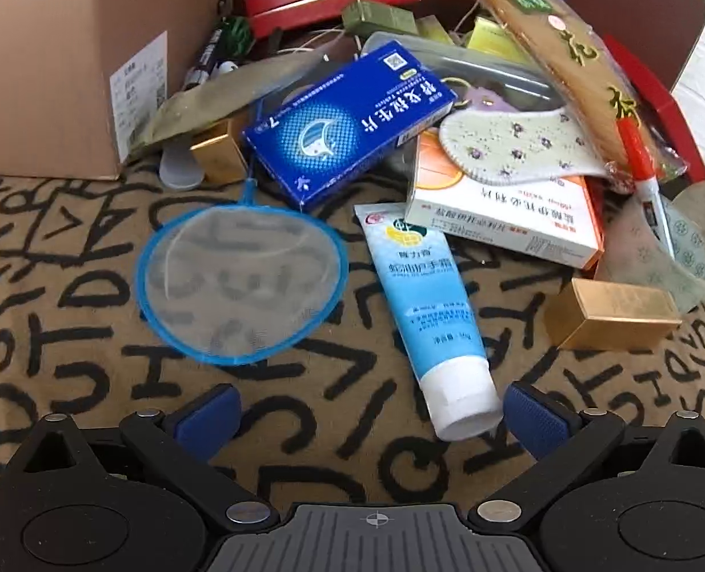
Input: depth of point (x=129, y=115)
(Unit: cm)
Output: 20.3 centimetres
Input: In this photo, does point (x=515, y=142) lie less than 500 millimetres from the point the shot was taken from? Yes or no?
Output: yes
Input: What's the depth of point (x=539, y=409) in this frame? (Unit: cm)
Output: 11.0 centimetres
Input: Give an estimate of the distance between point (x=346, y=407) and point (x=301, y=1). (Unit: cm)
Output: 29.9 centimetres
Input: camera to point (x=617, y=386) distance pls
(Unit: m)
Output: 0.189 metres
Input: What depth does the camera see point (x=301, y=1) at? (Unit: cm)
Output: 28.1 centimetres
